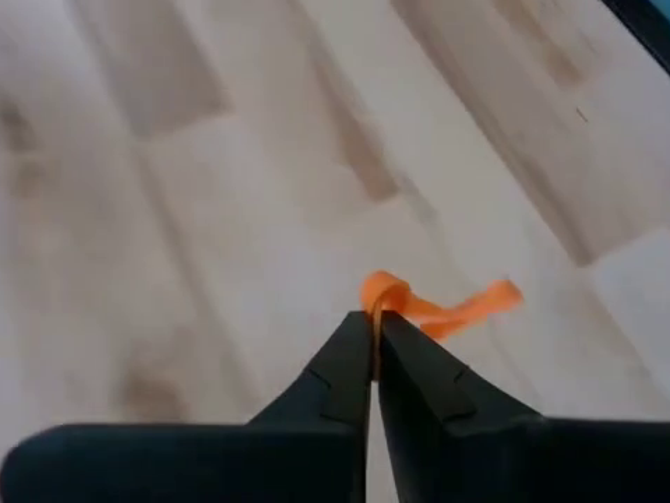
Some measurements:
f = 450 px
am i right that pixel (633, 379) is further from camera than pixel (660, 120)
(yes/no) no
Depth to pixel (426, 113), please. about 18.2 centimeters
How far does the camera sit from pixel (191, 393)? about 14.3 centimeters
Can you tell how far pixel (120, 298) is from the camera? about 15.2 centimeters
Give me the range from the camera to pixel (285, 250). about 16.0 centimeters
